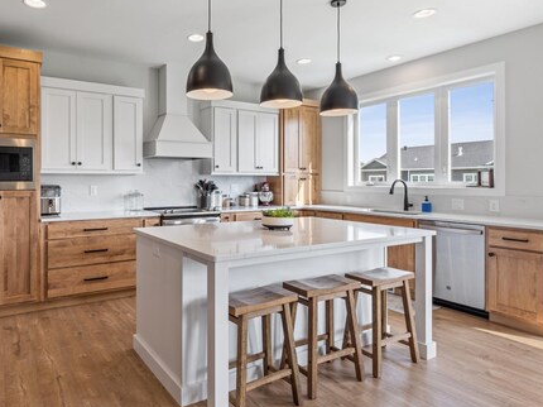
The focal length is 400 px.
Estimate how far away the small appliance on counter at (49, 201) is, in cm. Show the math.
Opposite edges: (50, 184), (50, 215)
True size ~ 33.2 cm
Size in pixels = 215 - 184 = 31 px
Depth = focal length * true size / size in pixels = 400 * 33.2 / 31 = 428.4 cm
